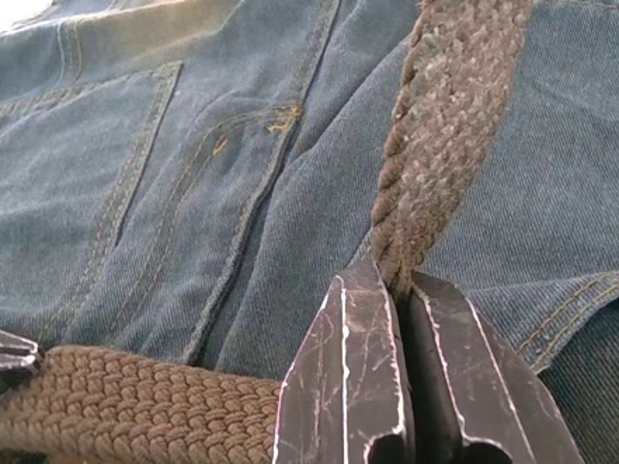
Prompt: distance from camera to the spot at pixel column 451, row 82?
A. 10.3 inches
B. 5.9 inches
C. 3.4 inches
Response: C.

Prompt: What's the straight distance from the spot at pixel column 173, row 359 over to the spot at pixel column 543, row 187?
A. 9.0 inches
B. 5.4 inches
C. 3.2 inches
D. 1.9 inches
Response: B.

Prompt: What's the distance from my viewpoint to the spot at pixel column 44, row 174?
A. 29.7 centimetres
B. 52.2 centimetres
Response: A.

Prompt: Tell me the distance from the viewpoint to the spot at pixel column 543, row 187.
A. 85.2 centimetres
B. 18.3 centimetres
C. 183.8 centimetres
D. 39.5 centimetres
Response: B.

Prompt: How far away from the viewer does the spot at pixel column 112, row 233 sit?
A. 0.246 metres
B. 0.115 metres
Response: A.

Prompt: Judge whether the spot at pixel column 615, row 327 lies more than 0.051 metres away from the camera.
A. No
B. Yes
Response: B.

